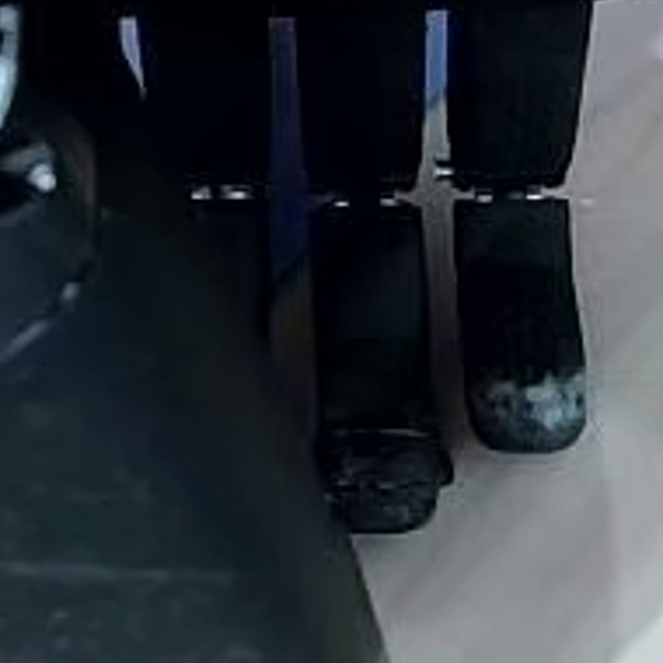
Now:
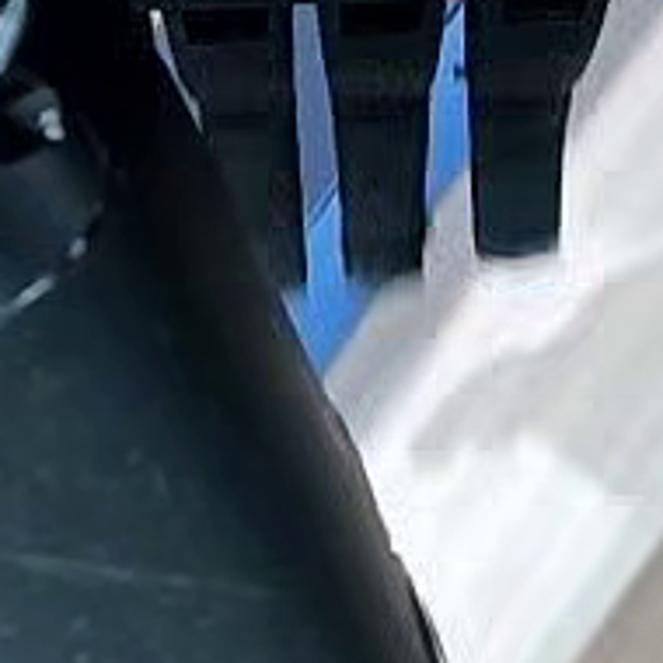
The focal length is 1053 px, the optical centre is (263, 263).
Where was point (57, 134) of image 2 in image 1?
on the gripper
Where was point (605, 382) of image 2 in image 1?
out of view
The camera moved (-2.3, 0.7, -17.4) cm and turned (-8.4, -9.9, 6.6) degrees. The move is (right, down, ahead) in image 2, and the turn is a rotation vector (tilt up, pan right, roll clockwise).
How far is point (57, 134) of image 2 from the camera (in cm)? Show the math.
Match in image 1: it moves with the camera, so can't triangulate
Depth by eye ≈ 5.2 cm
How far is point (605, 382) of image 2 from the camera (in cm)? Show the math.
Match in image 1: out of view, so can't triangulate
Depth by eye ≈ 25.0 cm
